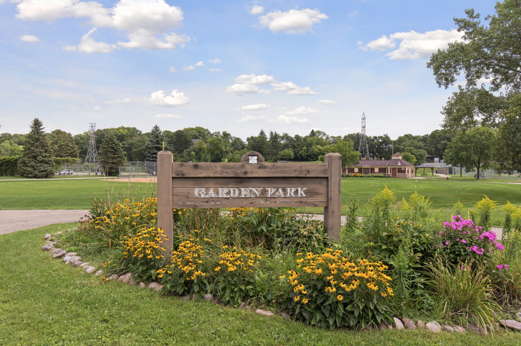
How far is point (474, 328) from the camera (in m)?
3.390
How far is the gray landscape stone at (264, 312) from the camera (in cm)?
359.0
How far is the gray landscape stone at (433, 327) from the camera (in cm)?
335.2
